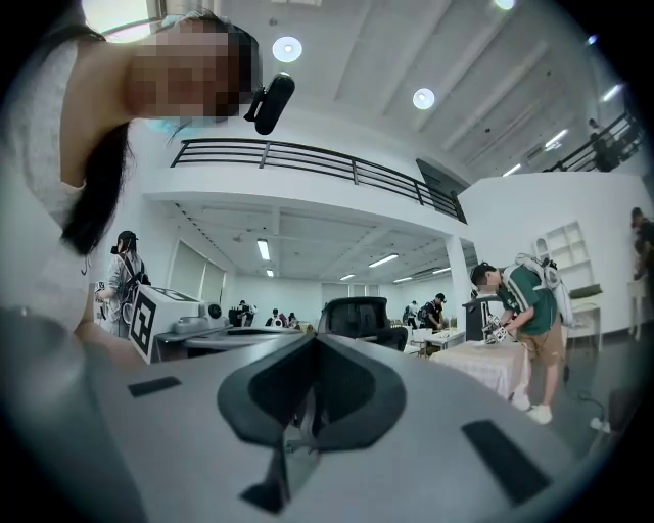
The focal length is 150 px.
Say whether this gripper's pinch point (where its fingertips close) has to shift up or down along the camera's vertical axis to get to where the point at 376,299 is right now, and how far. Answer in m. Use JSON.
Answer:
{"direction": "down", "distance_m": 0.117}

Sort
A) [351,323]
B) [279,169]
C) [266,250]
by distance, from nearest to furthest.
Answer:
[351,323] < [279,169] < [266,250]

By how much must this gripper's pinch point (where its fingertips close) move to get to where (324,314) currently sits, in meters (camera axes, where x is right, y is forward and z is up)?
(0.023, 0.537, -0.178)

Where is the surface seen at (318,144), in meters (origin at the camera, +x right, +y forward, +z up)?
(-0.043, 2.416, 2.109)

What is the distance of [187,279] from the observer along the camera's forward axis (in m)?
2.800

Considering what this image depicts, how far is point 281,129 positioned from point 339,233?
7.620 ft

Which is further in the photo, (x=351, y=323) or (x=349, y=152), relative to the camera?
(x=349, y=152)

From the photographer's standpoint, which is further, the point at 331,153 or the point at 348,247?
the point at 348,247

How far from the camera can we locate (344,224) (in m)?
2.664

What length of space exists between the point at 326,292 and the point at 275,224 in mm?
3471

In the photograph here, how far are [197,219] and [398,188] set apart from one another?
3.834 metres

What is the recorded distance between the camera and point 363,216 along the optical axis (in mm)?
2116

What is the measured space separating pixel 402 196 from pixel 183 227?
4.148 metres

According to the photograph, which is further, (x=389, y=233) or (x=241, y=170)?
(x=389, y=233)

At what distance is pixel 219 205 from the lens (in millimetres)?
2091

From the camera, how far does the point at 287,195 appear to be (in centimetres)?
179.2

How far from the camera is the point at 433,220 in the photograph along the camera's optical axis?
236.7 centimetres

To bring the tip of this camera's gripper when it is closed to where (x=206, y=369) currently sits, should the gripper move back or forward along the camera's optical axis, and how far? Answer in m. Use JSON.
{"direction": "back", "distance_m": 0.055}

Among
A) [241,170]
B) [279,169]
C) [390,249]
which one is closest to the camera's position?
[241,170]

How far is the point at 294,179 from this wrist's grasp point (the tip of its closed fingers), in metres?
2.123

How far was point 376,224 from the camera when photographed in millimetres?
2612

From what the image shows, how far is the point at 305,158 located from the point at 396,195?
175.5cm

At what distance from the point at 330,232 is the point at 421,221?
1.646 meters

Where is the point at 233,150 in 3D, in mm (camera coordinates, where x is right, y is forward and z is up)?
(-1358, 1917, 1717)

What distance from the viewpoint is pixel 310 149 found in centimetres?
227.7

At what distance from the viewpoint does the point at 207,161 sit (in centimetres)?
178.8

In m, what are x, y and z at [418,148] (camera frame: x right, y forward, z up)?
(2.474, 3.017, 2.841)
